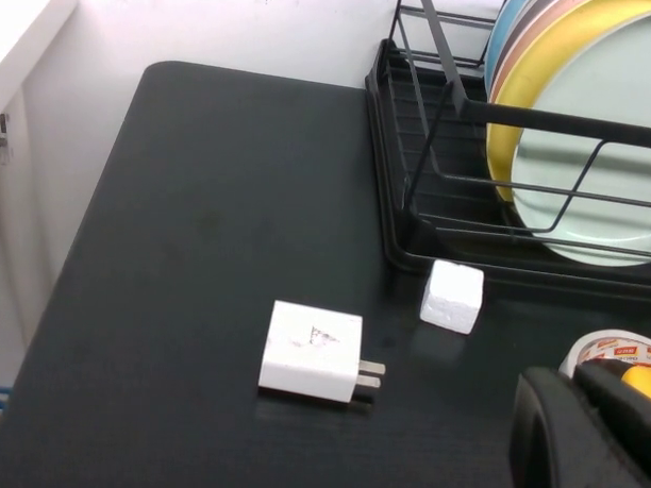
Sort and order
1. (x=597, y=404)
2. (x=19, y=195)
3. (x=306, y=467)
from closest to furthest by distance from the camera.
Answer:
(x=597, y=404) → (x=306, y=467) → (x=19, y=195)

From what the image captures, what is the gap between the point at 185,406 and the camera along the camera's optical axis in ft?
1.158

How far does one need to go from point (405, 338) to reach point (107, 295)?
0.634 feet

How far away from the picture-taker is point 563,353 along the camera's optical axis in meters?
0.432

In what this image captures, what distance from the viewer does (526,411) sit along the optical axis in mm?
105

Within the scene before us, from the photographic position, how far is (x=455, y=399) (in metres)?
0.388

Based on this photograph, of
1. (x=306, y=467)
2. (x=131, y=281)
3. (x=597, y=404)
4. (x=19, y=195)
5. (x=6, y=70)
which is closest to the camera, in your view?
(x=597, y=404)

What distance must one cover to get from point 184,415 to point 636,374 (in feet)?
0.891

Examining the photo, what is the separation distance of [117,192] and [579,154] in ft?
1.132

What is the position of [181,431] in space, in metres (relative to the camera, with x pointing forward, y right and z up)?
(0.341, -0.077, -0.100)

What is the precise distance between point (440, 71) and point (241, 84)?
0.726ft

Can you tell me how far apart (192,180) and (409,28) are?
32.1cm

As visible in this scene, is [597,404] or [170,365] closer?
[597,404]

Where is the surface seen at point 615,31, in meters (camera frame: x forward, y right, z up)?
(0.413, 0.183, 0.134)

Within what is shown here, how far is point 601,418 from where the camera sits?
0.093 m

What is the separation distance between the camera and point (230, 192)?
51.4cm

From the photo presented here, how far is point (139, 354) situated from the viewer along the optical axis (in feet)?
1.231

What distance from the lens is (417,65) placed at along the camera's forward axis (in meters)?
0.724

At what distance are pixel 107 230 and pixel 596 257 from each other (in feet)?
1.183

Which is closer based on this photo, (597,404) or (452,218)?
(597,404)

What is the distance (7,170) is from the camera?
2.335 ft

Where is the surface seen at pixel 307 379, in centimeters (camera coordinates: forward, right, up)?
(35.7, -1.0, -7.6)
